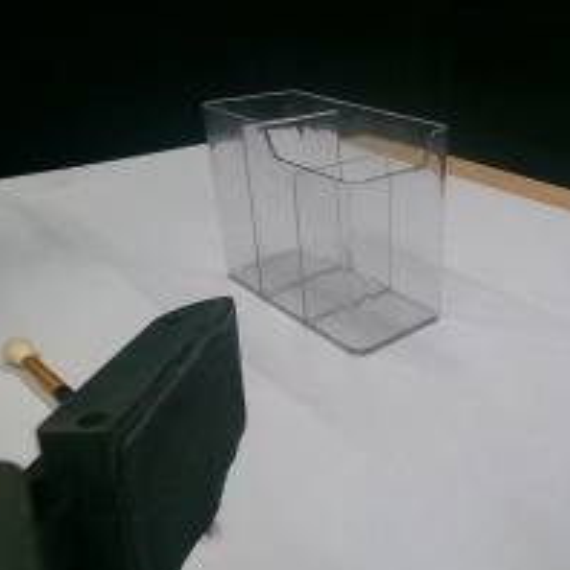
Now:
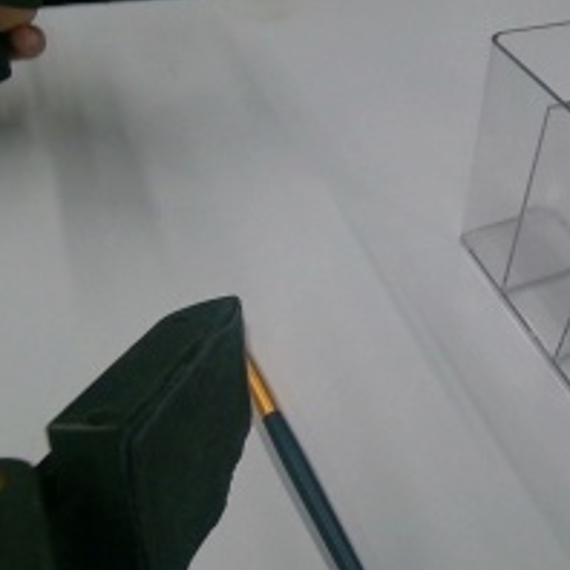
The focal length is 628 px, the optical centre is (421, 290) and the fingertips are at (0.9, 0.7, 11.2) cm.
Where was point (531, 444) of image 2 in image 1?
[292, 372]
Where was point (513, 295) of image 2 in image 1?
[273, 295]
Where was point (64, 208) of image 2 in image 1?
out of view
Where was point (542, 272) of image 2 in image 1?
[292, 278]
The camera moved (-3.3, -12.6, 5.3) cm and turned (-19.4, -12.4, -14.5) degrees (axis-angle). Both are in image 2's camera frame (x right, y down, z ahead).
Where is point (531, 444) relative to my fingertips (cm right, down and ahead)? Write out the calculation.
In image 1: (292, 372)
Lens distortion: small
With the camera's turn undone = (292, 372) rotated by (19.4, 12.4, 14.5) degrees = (439, 141)
Parallax in y = 141 − 444 = -303 px
Pixels from centre = 141 − 290 = -149 px
Depth = (focal length × move down − pixels from centre × move ahead) / parallax = (628 × (-12.6) − (-149) × 5.3) / (-303) = (-7912.8 − (-789.7)) / (-303) = -7123.1 / (-303) = 23.5 cm
Right of the camera = (x − centre x) × depth / focal length = (531 − 421) × 23.5 / 628 = 4.1 cm
Down from the camera = (y − centre y) × depth / focal length = (444 − 290) × 23.5 / 628 = 5.8 cm
From the fingertips = (right, down, depth) − fingertips = (4.1, 5.8, 23.5) − (0.9, 0.7, 11.2) = (3.2, 5.1, 12.3) cm
Between the fingers? no
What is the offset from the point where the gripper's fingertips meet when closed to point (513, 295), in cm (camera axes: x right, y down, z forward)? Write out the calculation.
In image 1: (273, 295)
Lens distortion: small
With the camera's turn undone = (273, 295) rotated by (19.4, 12.4, 14.5) degrees = (438, 57)
Parallax in y = 57 − 295 = -238 px
Pixels from centre = 57 − 290 = -233 px
Depth = (focal length × move down − pixels from centre × move ahead) / parallax = (628 × (-12.6) − (-233) × 5.3) / (-238) = (-7912.8 − (-1234.9)) / (-238) = -6677.9 / (-238) = 28.1 cm
Right of the camera = (x − centre x) × depth / focal length = (513 − 421) × 28.1 / 628 = 4.1 cm
Down from the camera = (y − centre y) × depth / focal length = (295 − 290) × 28.1 / 628 = 0.2 cm
From the fingertips = (right, down, depth) − fingertips = (4.1, 0.2, 28.1) − (0.9, 0.7, 11.2) = (3.2, -0.5, 16.9) cm
Between the fingers? no
